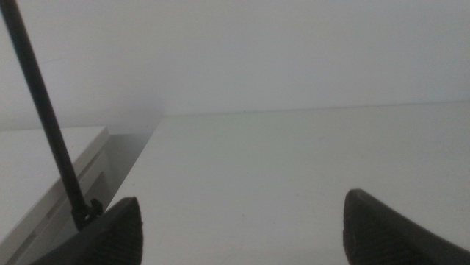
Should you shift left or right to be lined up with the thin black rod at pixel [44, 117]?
Left
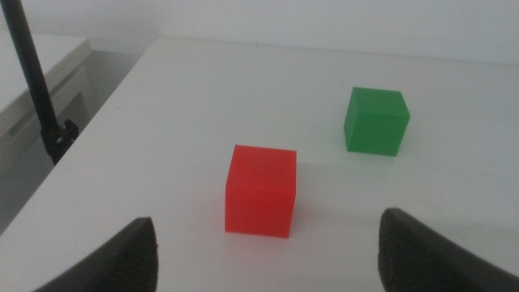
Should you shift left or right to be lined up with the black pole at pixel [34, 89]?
Left
